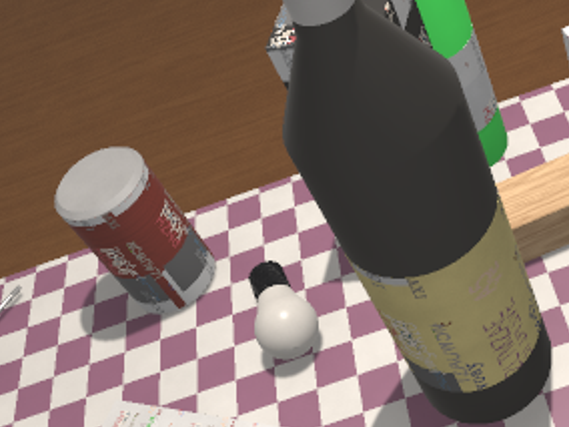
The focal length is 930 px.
Could you estimate how far the bulb at [281, 313] is from the camera, in centimeters? Digits only.
Answer:
62.8
Looking at this photo, what's the depth of the bottle at [409, 197], in centimeters? Digits only.
Answer:
41.7
Tell me if the spot at [465, 393] is farther away than the spot at [375, 71].
Answer:
yes
Tell me if the spot at [497, 83] is farther away than the spot at [481, 109].
Answer:
yes
Looking at this photo, what's the depth of the spot at [475, 75], in centimeters? Digits only.
Answer:
63.7
Who is nearer to the camera, the spot at [381, 199] or the spot at [373, 335]?
Answer:
spot at [381, 199]
Find the distance between the bulb at [281, 313] and the spot at [481, 109]. Report lengths in centimeters. Digits only.
Answer:
20.2
